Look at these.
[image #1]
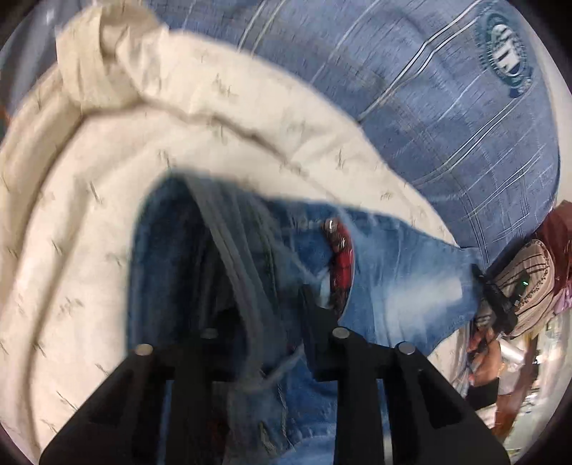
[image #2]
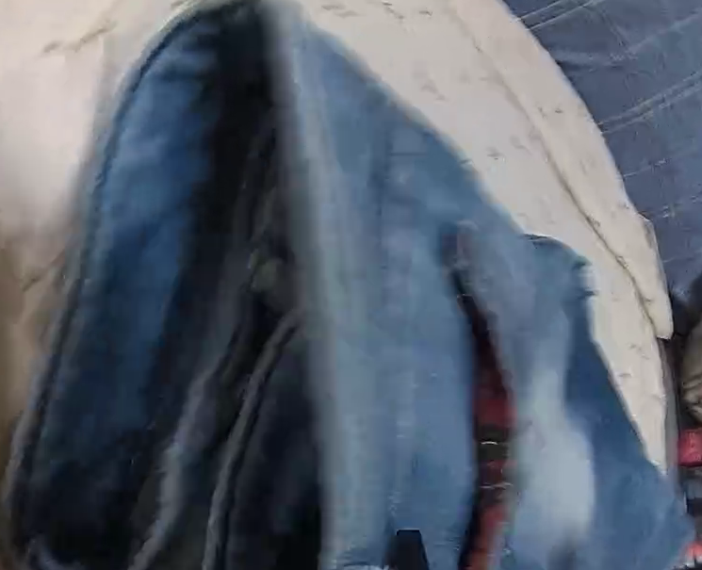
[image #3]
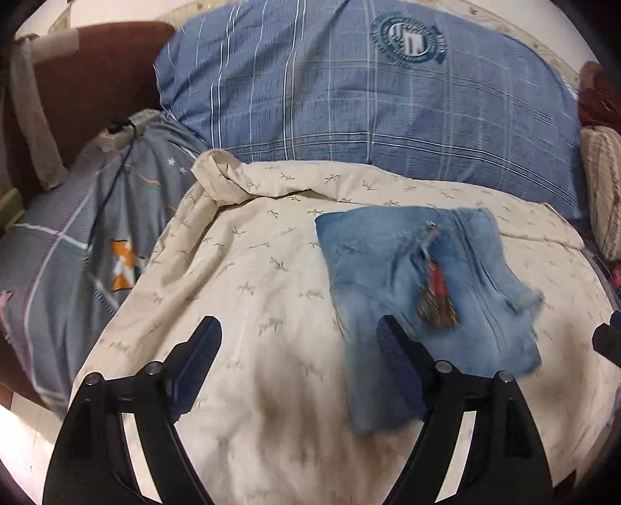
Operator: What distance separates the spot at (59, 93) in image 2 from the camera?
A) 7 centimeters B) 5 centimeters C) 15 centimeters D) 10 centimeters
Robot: C
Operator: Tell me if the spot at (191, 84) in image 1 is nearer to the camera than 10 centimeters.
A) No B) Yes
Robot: A
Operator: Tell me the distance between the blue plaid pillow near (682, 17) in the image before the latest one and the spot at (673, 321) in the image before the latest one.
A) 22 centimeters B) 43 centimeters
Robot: B
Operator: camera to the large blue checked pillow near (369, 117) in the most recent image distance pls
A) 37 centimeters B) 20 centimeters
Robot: A
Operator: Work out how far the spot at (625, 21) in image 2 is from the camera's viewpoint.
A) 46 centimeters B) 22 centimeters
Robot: A
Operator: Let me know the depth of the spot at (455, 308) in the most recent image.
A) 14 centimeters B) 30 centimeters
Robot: A
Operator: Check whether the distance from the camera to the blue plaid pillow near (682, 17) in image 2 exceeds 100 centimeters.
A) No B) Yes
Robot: A
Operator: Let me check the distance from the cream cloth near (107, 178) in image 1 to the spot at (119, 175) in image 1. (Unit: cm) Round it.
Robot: 1 centimeter
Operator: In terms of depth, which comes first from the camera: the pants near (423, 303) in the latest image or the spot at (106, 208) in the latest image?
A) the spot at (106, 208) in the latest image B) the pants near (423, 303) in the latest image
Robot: B
